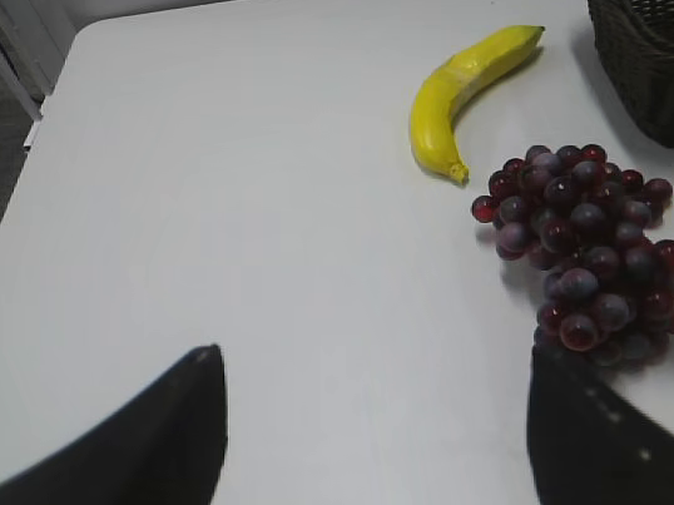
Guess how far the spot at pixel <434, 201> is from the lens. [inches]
Looks like 17.8 in.
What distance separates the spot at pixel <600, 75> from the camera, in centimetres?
The camera is 51.5 cm from the spot at pixel <600, 75>.
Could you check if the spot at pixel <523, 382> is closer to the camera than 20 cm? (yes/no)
no
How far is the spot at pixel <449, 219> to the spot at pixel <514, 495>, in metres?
It's about 0.187 m.
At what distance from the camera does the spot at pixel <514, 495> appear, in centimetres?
The camera is 32.9 cm from the spot at pixel <514, 495>.
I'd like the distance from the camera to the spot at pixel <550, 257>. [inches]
Roughly 13.9 in from the viewpoint.
